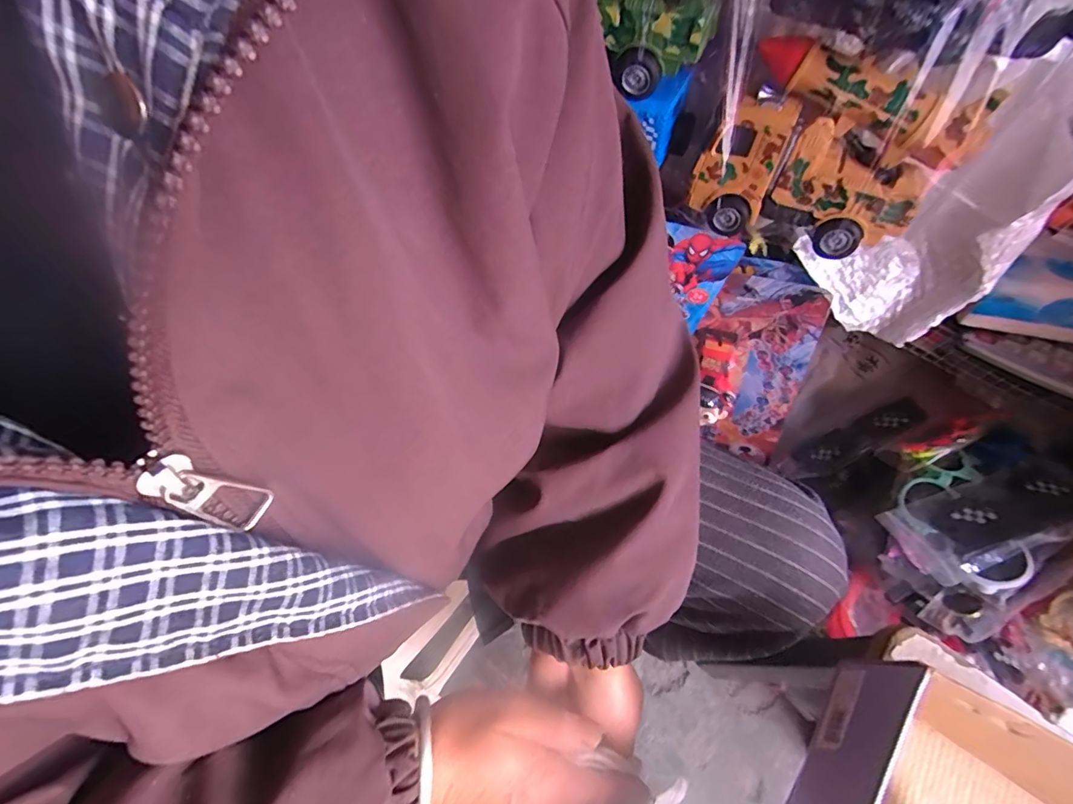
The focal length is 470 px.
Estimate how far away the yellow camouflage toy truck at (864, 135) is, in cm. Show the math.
Opposite edges: (686, 201), (1004, 93)
Actual size ~ 22.1 cm
Size in pixels = sqrt((1004 - 686)**2 + (201 - 93)**2) = 336 px
Distance from the camera = focal length * actual size / size in pixels = 470 * 22.1 / 336 = 30.9 cm
